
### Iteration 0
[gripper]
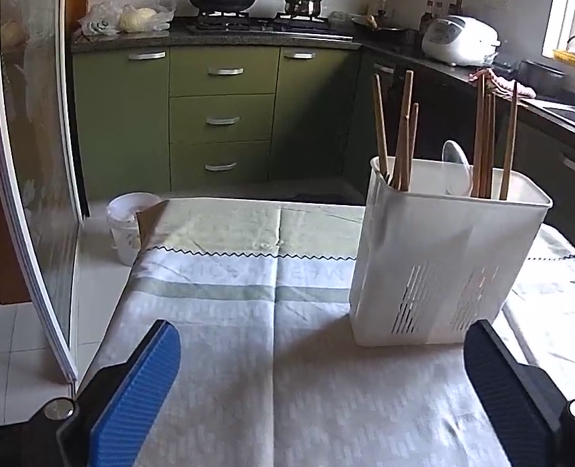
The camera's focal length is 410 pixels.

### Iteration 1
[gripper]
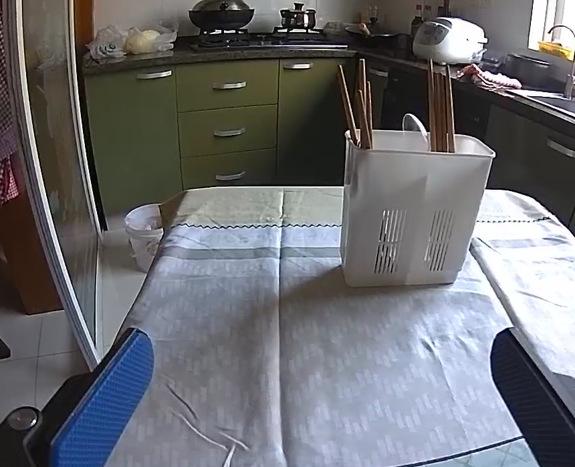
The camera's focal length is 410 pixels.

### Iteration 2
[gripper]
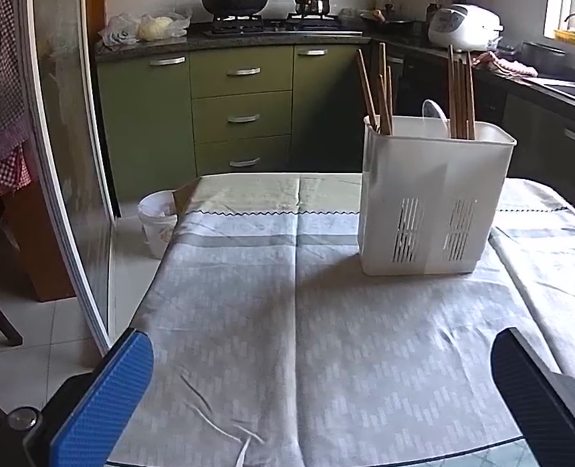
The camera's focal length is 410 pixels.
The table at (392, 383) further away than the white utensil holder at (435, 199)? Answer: no
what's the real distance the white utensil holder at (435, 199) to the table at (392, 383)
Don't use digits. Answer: eighteen centimetres
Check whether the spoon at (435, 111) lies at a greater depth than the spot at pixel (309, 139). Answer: no
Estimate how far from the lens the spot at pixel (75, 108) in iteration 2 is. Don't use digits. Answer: one hundred twenty centimetres
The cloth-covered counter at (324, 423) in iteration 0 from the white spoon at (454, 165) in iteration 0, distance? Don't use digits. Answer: twenty-three centimetres
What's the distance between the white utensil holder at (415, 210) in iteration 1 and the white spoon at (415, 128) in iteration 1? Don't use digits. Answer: nine centimetres
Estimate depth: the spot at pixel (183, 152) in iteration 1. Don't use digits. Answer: one hundred eighty-one centimetres
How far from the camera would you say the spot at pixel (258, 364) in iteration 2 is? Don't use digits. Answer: thirty-three centimetres
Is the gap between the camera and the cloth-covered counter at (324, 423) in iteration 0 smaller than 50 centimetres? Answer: yes
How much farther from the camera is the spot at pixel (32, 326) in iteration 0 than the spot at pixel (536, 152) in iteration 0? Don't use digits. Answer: twenty centimetres
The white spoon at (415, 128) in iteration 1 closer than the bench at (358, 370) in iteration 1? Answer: no
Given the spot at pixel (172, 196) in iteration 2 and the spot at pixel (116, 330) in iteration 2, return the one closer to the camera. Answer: the spot at pixel (116, 330) in iteration 2
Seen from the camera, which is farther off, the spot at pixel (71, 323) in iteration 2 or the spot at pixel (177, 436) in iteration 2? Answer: the spot at pixel (71, 323) in iteration 2
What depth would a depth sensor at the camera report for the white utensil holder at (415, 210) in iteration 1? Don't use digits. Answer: thirty-eight centimetres
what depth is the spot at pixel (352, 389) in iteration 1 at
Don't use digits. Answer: thirty-two centimetres
